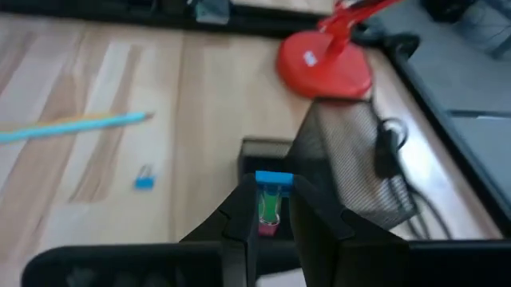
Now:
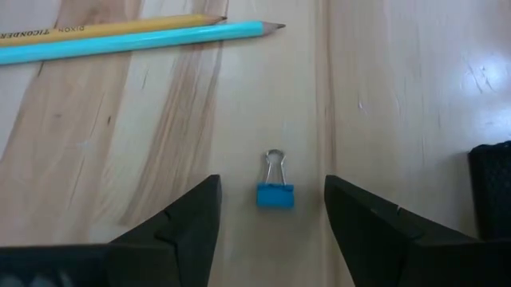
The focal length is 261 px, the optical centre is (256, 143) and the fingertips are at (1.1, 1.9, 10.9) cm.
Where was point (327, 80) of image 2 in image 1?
[174, 136]
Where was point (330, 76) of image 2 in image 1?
[175, 134]
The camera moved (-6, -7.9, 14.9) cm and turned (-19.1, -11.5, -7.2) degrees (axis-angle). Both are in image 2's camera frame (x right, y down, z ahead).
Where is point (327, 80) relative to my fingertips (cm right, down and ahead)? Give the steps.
Same point in image 1: (174, 136)
Lens distortion: small
Without the rotation = (174, 136) rotated by (19.1, 11.5, 7.2) degrees = (233, 39)
Shift in x = 233 - 327 = -94 px
Pixels from centre = 233 - 256 = -23 px
Depth = (focal length * move right - pixels from centre * move ahead) / shift = (261 * (-6) - (-23) * 14.9) / (-94) = (-1566 - (-342.7)) / (-94) = -1223.3 / (-94) = 13.0 cm
Right of the camera = (x - centre x) * depth / focal length = (327 - 256) * 13.0 / 261 = 3.5 cm
Down from the camera = (y - centre y) * depth / focal length = (80 - 143) * 13.0 / 261 = -3.1 cm
From the fingertips = (right, down, depth) - fingertips = (3.5, -3.1, 13.0) - (1.1, 1.9, 10.9) = (2.4, -5.0, 2.1) cm
Between the fingers? no
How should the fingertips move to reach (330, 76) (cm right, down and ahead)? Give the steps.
Same point in image 1: (175, 134)
Lens distortion: small
Without the rotation = (175, 134) rotated by (19.1, 11.5, 7.2) degrees = (234, 37)
Shift in x = 234 - 330 = -96 px
Pixels from centre = 234 - 256 = -22 px
Depth = (focal length * move right - pixels from centre * move ahead) / shift = (261 * (-6) - (-22) * 14.9) / (-96) = (-1566 - (-327.8)) / (-96) = -1238.2 / (-96) = 12.9 cm
Right of the camera = (x - centre x) * depth / focal length = (330 - 256) * 12.9 / 261 = 3.7 cm
Down from the camera = (y - centre y) * depth / focal length = (76 - 143) * 12.9 / 261 = -3.3 cm
From the fingertips = (right, down, depth) - fingertips = (3.7, -3.3, 12.9) - (1.1, 1.9, 10.9) = (2.6, -5.2, 2.0) cm
Between the fingers? no
